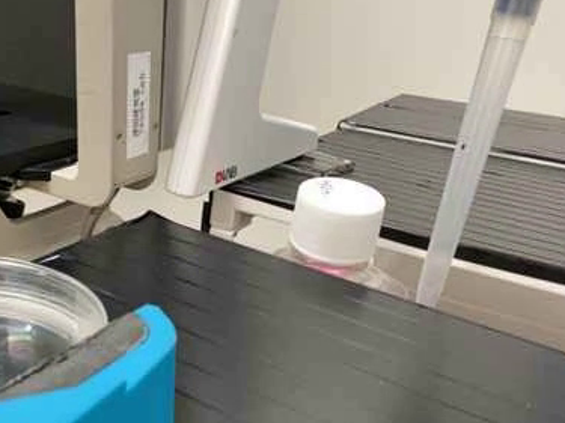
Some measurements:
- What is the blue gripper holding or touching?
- A clear round dish
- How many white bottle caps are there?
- There is one white bottle cap.
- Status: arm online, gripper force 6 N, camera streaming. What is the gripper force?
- The gripper force is 6 N.
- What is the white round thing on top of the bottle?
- A screw cap
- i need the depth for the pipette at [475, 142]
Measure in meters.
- 0.282 meters
